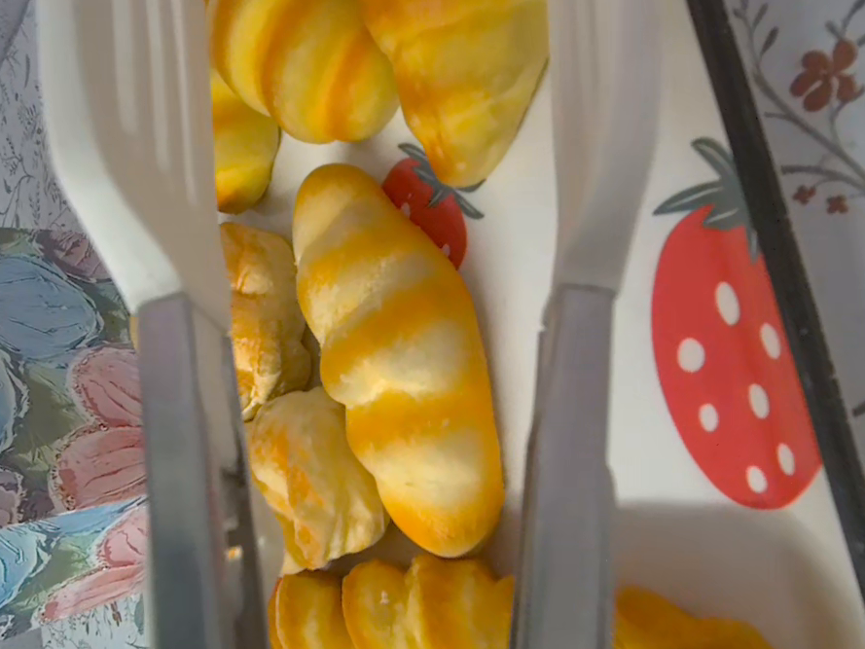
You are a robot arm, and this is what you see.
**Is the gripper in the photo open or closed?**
The gripper is open.

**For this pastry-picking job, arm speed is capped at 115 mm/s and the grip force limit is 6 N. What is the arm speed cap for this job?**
115 mm/s

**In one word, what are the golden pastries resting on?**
Tray

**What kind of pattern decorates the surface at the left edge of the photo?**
A floral pattern

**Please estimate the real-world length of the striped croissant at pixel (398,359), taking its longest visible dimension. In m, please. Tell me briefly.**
Roughly 0.127 m.

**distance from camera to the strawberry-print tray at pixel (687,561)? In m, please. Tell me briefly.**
About 0.168 m from the camera.

